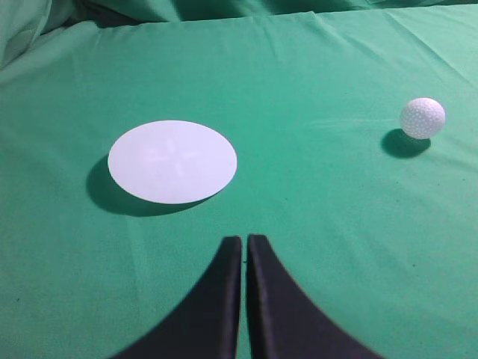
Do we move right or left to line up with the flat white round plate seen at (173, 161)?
Left.
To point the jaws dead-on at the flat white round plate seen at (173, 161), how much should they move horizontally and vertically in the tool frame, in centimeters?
6.6 centimeters to the left, then 4.9 centimeters down.
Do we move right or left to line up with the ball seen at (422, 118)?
Right.
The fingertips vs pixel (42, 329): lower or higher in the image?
Higher.
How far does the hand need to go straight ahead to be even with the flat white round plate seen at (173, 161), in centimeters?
22.7 centimeters.
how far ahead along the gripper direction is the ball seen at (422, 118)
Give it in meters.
0.245 meters.
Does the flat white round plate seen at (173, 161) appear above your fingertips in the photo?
Yes.
